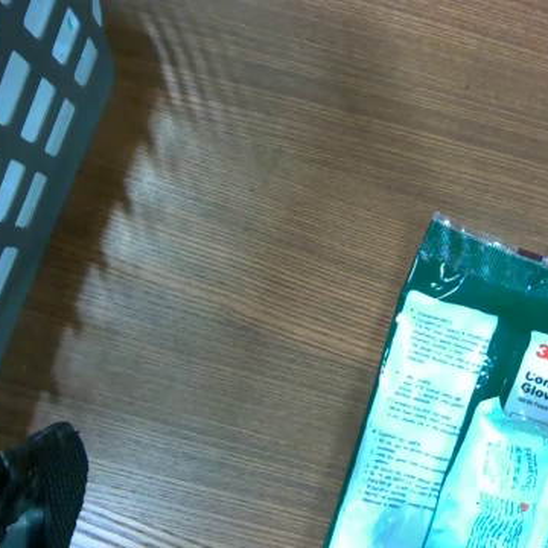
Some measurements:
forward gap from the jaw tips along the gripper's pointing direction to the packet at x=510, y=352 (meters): 0.154
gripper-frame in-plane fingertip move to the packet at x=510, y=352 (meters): right by 0.092 and down by 0.085
